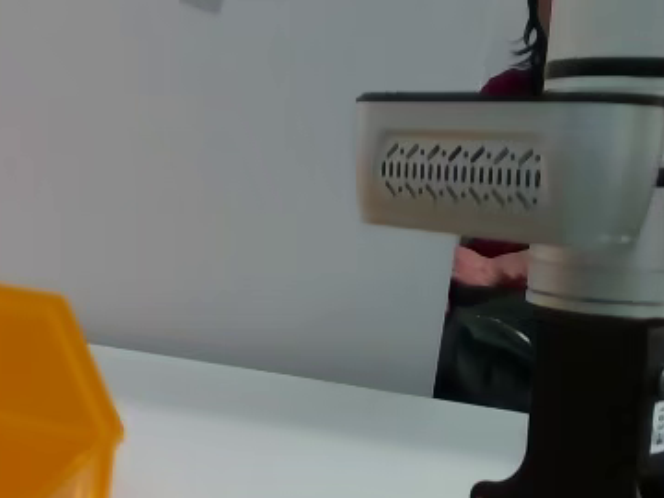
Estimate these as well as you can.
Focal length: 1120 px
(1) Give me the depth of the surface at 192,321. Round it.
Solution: ~84 centimeters
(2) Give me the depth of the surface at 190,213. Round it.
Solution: ~82 centimeters
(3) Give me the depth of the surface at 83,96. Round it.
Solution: ~81 centimeters
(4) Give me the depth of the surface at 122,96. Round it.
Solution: ~81 centimeters
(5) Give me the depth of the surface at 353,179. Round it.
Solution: ~81 centimeters
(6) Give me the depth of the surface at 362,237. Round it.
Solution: ~82 centimeters
